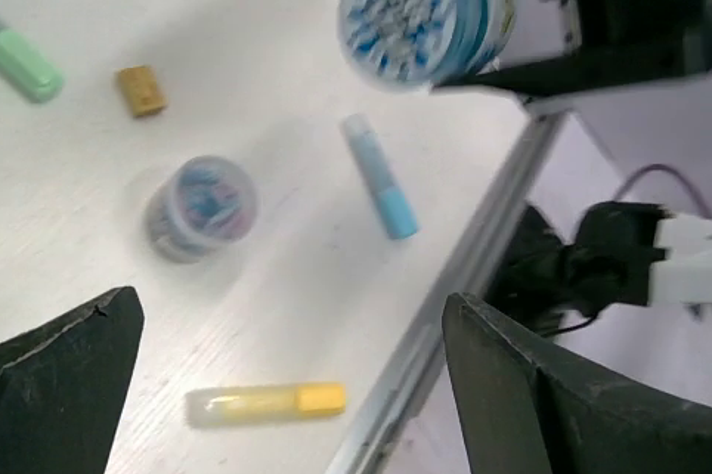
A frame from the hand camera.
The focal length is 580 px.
**Question:** I'm about to grab the yellow highlighter @ (x=248, y=403). How wide is it?
**Answer:** 0.024 m

**Question:** Give me the depth of the yellow highlighter @ (x=248, y=403).
**Answer:** 0.386 m

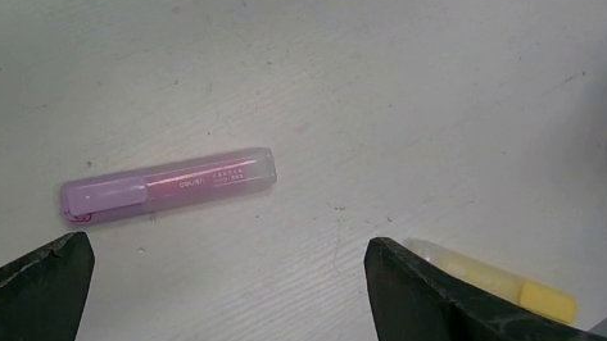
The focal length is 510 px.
**Question:** I'm about to grab the pink highlighter @ (x=155, y=189). How wide is it?
**Answer:** 0.025 m

**Question:** Give me the depth of the pink highlighter @ (x=155, y=189).
**Answer:** 0.269 m

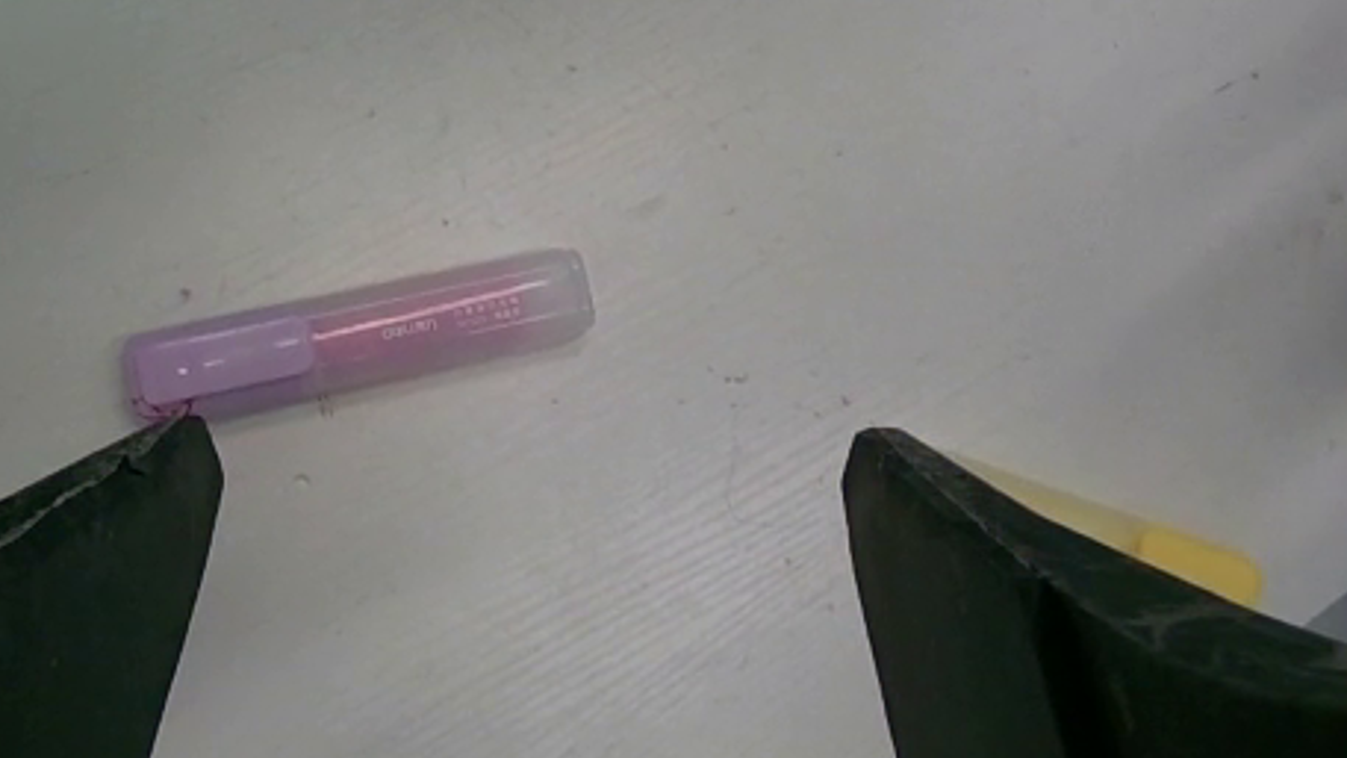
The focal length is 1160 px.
**Question:** Give me the depth of the pink highlighter.
**Answer:** 0.278 m

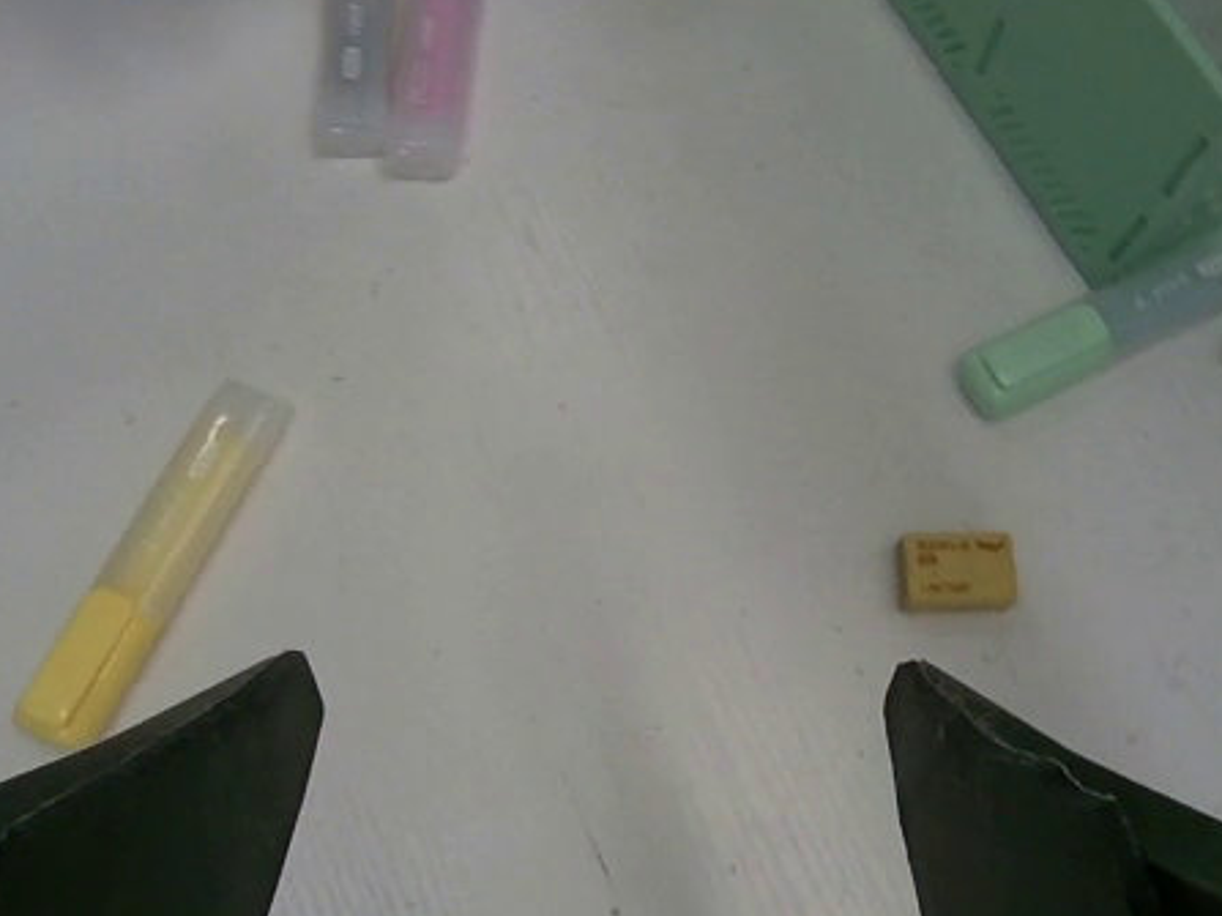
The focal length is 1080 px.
**Question:** Give me the depth of the green highlighter.
**Answer:** 0.327 m

